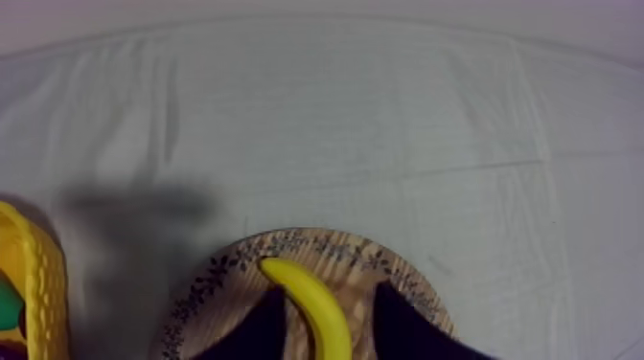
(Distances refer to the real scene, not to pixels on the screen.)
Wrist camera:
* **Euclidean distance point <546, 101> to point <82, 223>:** 24.6 in.
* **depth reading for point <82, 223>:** 13.1 in.
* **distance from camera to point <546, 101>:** 18.4 in.
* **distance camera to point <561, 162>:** 17.6 in.
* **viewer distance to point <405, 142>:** 16.3 in.
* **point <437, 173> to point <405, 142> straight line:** 2.0 in.
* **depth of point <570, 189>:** 17.3 in.
